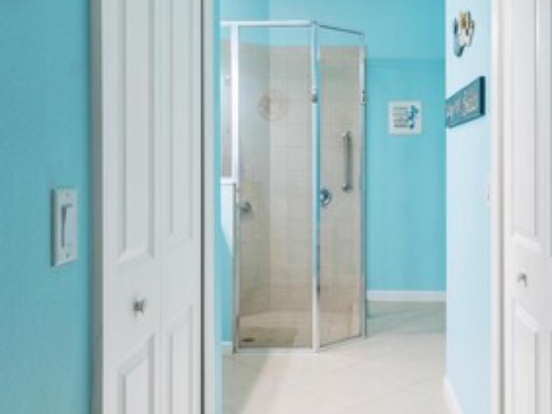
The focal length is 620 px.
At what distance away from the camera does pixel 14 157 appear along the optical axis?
2.99ft

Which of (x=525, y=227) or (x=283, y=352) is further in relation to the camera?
(x=283, y=352)

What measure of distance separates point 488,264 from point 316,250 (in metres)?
1.95

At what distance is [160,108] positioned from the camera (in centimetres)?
147

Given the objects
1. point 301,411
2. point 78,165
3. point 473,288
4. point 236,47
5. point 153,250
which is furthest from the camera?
point 236,47

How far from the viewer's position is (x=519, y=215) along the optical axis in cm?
175

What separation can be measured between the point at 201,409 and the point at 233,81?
7.92 ft

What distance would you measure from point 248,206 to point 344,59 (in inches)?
47.5

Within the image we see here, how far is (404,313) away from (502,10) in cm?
332

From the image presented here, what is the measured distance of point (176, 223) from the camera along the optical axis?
163 centimetres

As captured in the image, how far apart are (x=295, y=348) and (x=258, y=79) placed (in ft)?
5.73

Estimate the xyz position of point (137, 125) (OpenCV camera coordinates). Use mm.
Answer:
(-290, -176, 1334)

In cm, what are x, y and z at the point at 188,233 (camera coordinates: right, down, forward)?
(-23, 7, 174)

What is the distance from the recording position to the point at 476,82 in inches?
85.3

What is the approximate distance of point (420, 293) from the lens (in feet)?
16.9

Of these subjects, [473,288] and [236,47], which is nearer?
[473,288]

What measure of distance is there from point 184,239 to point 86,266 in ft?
1.81

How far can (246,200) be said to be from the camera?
4.03 m

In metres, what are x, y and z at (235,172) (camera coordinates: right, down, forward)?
(-0.25, -0.22, 3.93)

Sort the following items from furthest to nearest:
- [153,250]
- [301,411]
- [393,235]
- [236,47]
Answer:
[393,235], [236,47], [301,411], [153,250]

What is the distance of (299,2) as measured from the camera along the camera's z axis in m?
4.93

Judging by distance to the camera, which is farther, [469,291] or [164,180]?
[469,291]

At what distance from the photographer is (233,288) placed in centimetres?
403
